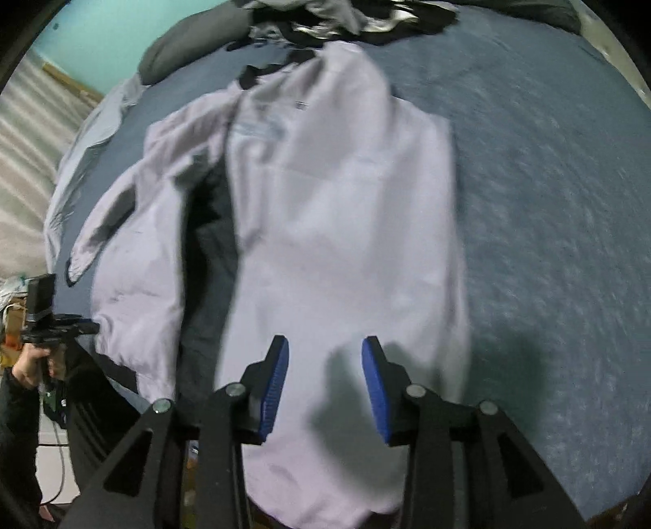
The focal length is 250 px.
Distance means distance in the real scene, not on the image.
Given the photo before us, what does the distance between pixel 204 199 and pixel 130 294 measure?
164mm

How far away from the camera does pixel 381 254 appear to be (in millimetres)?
158

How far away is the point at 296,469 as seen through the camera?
13.8 centimetres

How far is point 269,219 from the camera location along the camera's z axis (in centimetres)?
19.9

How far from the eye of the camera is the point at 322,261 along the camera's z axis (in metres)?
0.173

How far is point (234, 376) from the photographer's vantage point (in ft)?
0.579

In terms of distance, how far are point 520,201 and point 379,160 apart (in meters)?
0.119

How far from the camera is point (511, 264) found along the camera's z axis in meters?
0.132

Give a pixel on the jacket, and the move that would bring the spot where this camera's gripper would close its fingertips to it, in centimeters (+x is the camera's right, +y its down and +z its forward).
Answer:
(333, 204), offset (0.4, -9.2, 5.2)

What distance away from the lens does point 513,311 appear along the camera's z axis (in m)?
0.124

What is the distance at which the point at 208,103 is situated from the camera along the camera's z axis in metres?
0.327

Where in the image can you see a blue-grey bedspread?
[549, 204]

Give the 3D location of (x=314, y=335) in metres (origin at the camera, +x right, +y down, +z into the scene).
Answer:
(-0.008, 0.038, 0.164)

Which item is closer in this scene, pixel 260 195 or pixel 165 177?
pixel 260 195

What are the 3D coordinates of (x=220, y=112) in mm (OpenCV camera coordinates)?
(-166, -262, 304)

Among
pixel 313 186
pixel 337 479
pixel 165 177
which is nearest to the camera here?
pixel 337 479

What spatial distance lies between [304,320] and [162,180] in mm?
326

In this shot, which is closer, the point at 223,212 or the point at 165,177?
the point at 223,212

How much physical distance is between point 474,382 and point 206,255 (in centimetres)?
24.5
